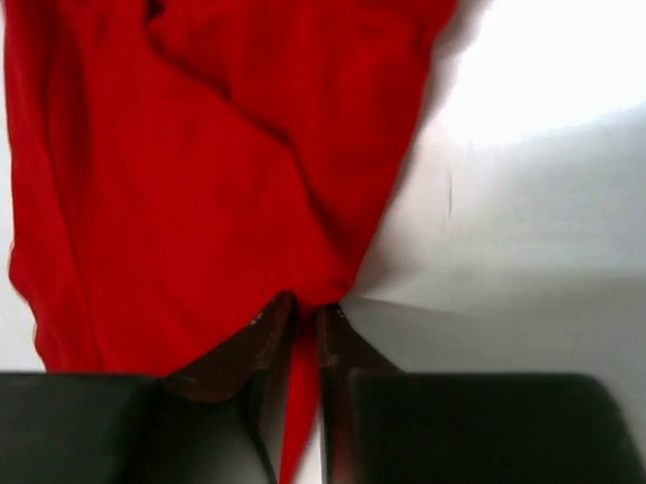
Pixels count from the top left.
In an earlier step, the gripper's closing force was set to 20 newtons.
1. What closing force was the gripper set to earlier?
20 newtons
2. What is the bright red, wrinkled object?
A piece of cloth
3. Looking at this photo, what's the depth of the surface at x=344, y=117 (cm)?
~12.7 centimetres
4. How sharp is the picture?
The picture is soft and somewhat blurry, with little fine detail.
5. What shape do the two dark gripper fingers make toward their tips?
Tapered, narrowing to points
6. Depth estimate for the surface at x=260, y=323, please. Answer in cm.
~11.2 centimetres
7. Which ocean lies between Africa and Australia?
The Indian Ocean lies between Africa and Australia.
